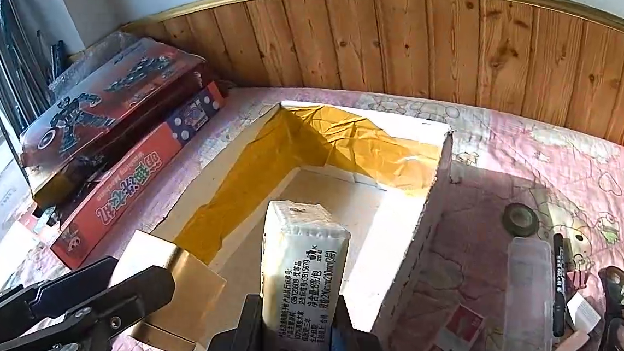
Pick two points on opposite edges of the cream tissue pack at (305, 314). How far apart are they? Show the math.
Physical span ≈ 2.2 cm
Edges: (262, 308), (333, 318)
Span in pixels = √((333 - 262)² + (318 - 308)²) = 72 px
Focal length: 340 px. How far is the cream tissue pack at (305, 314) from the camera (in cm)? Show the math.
Depth = focal length · physical span / span in pixels = 340 · 2.2 / 72 = 10.4 cm
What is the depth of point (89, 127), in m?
0.587
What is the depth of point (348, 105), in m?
0.592
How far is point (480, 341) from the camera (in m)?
0.278
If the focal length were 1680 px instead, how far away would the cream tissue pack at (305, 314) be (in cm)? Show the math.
Depth = focal length · physical span / span in pixels = 1680 · 2.2 / 72 = 51.3 cm
